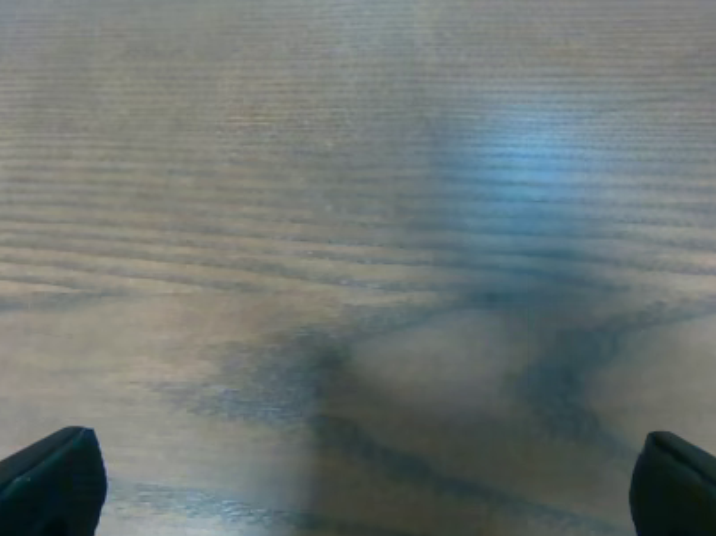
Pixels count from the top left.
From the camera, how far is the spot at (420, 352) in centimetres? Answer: 20.0 centimetres.
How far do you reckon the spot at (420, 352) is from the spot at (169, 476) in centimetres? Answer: 9.3 centimetres.
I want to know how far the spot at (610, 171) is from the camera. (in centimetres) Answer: 22.1 centimetres.
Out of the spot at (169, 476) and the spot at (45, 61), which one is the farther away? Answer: The spot at (45, 61).
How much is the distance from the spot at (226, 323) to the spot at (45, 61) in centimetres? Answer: 16.7 centimetres.
